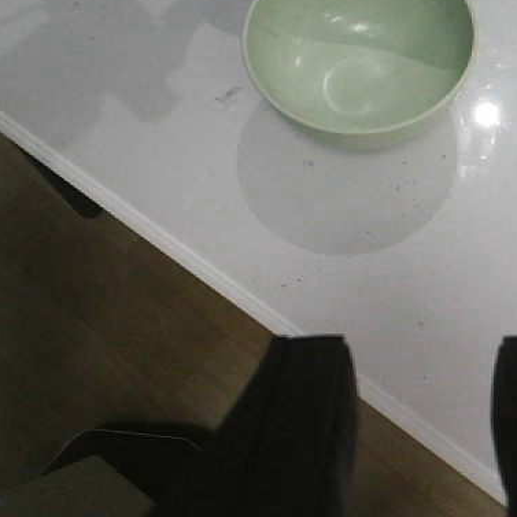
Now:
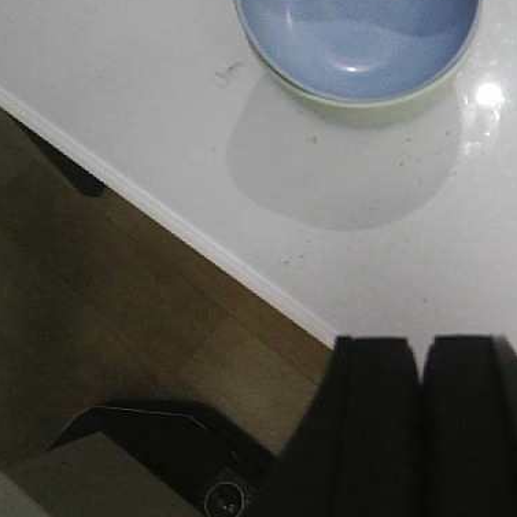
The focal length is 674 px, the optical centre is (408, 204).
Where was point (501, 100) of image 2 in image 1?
[496, 124]
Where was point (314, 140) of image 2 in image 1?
[311, 164]
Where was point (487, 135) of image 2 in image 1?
[483, 158]
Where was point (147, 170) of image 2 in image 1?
[145, 195]
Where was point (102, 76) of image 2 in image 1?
[101, 101]
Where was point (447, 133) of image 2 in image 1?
[443, 156]
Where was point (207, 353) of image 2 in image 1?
[205, 374]
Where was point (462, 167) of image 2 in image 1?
[458, 190]
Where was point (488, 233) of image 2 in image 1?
[484, 256]
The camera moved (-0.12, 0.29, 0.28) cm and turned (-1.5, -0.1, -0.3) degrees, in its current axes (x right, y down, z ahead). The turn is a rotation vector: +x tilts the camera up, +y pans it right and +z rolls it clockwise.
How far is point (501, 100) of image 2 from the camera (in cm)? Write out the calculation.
Match in image 1: (496, 124)
Lens distortion: small
With the camera's turn undone = (496, 124) rotated by (1.5, 0.1, 0.3) degrees = (498, 106)
Disparity in y = 106 - 100 = 6 px, too small to triangulate
Estimated depth ≈ 42.3 cm
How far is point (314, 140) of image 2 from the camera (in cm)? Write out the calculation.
Match in image 1: (311, 164)
Lens distortion: small
With the camera's turn undone = (311, 164) rotated by (1.5, 0.1, 0.3) degrees = (312, 146)
Disparity in y = 146 - 140 = 6 px, too small to triangulate
Estimated depth ≈ 41.1 cm
